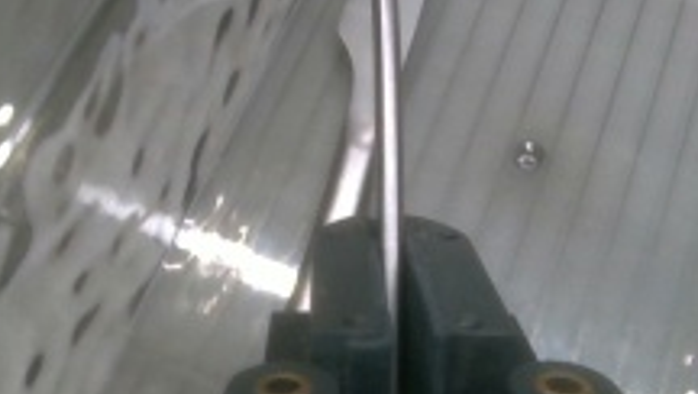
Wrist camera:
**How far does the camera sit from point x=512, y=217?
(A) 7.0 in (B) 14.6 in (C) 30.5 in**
(A) 7.0 in

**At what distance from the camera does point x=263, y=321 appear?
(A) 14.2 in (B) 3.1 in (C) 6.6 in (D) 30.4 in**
(C) 6.6 in

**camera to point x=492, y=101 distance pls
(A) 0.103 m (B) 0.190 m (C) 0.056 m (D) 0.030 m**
(B) 0.190 m

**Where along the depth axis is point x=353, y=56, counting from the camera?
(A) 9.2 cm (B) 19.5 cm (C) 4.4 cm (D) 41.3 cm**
(B) 19.5 cm

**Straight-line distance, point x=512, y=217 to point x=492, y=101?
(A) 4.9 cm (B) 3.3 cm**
(B) 3.3 cm

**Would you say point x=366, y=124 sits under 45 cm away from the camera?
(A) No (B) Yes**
(B) Yes

